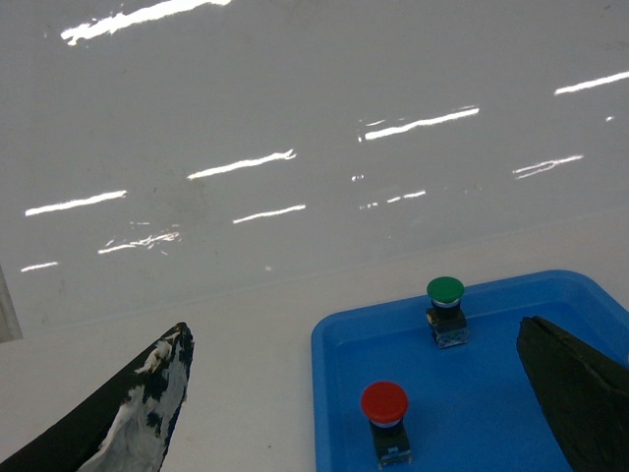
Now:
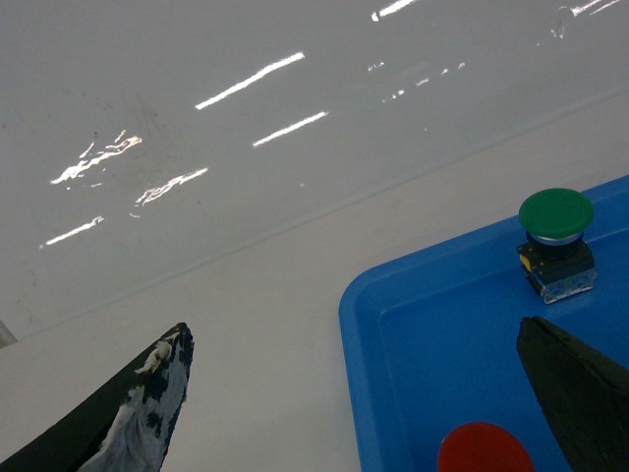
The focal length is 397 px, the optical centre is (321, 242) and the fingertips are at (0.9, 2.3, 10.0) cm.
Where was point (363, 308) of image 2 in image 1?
[328, 337]
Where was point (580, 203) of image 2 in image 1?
[457, 283]
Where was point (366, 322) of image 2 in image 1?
[329, 347]
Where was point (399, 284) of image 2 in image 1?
[353, 326]
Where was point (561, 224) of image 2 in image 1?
[447, 294]
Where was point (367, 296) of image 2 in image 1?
[331, 330]
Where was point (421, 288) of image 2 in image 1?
[366, 331]
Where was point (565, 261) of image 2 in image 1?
[450, 319]
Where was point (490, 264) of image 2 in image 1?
[410, 322]
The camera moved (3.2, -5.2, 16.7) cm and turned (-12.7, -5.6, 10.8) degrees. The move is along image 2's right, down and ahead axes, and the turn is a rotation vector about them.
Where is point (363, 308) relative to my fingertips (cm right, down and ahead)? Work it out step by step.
In image 1: (328, 337)
Lens distortion: small
Corrected for the turn = (328, 337) rotated by (12.7, 5.6, -10.8) degrees = (375, 242)
Parallax in y = 242 − 308 = -66 px
Pixels from centre = 242 − 242 = 0 px
Depth = (focal length × move down − pixels from centre × move ahead) ÷ parallax = (397 × (-5.2) − 0 × 16.7) ÷ (-66) = (-2064.4 − 0) ÷ (-66) = -2064.4 ÷ (-66) = 31.3 cm
Right of the camera = (x − centre x) × depth ÷ focal length = (363 − 321) × 31.3 ÷ 397 = 3.3 cm
Down from the camera = (y − centre y) × depth ÷ focal length = (308 − 242) × 31.3 ÷ 397 = 5.2 cm
From the fingertips = (right, down, depth) − fingertips = (3.3, 5.2, 31.3) − (0.9, 2.3, 10.0) = (2.4, 2.9, 21.3) cm
Between the fingers? no
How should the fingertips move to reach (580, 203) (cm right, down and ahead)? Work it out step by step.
In image 1: (457, 283)
Lens distortion: small
Corrected for the turn = (457, 283) rotated by (12.7, 5.6, -10.8) degrees = (501, 164)
Parallax in x = 501 − 580 = -79 px
Pixels from centre = 501 − 321 = 180 px
Depth = (focal length × move right − pixels from centre × move ahead) ÷ parallax = (397 × 3.2 − 180 × 16.7) ÷ (-79) = (1270.4 − 3006) ÷ (-79) = -1735.6 ÷ (-79) = 22.0 cm
Right of the camera ≈ 14.5 cm
Down from the camera ≈ -2.2 cm
From the fingertips = (right, down, depth) − fingertips = (14.5, -2.2, 22.0) − (0.9, 2.3, 10.0) = (13.6, -4.5, 12.0) cm
Between the fingers? no
